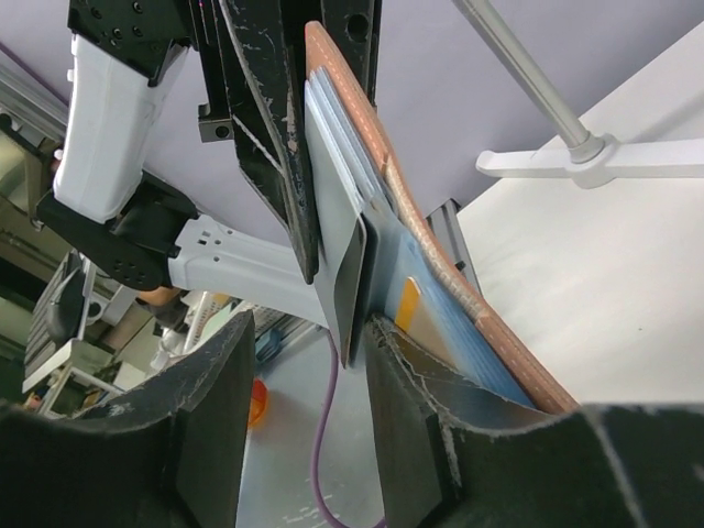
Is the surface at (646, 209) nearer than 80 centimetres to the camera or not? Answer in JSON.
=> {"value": true}
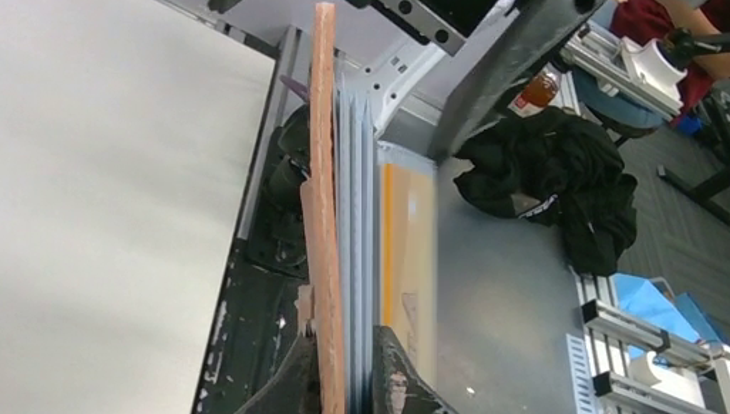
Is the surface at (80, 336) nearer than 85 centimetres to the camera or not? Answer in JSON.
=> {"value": true}
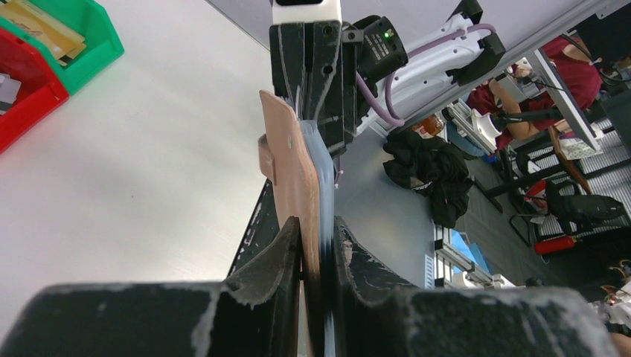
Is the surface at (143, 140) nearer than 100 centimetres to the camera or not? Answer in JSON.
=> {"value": true}
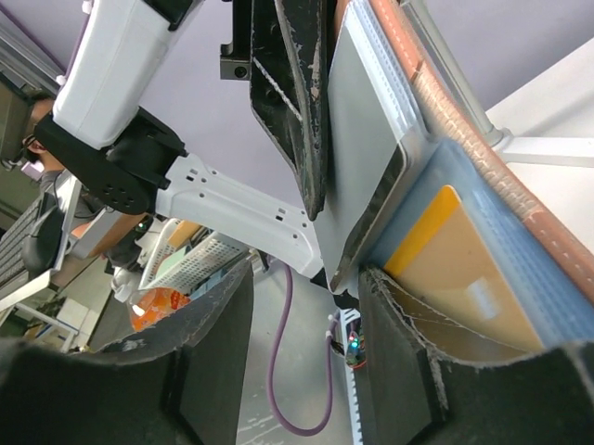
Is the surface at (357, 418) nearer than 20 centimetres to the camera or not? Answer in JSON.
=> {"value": false}
